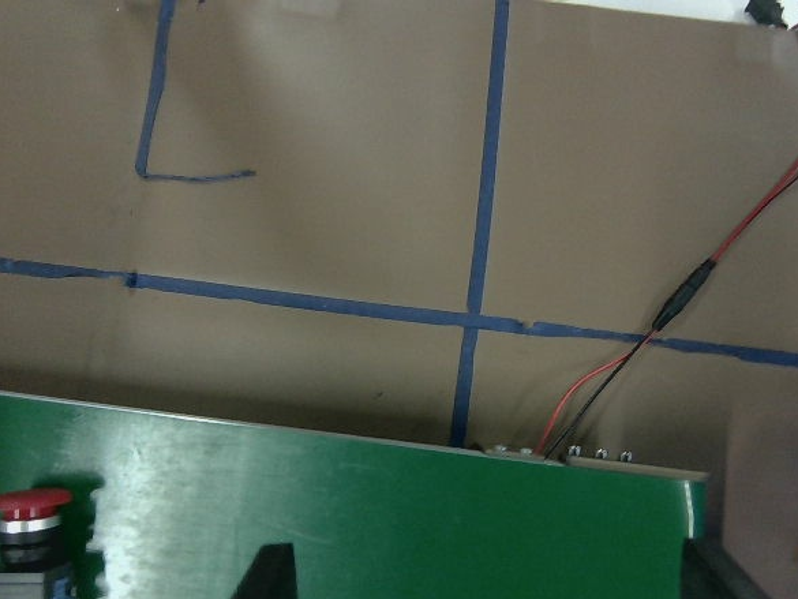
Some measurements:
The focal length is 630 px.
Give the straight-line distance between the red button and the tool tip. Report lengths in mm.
291 millimeters
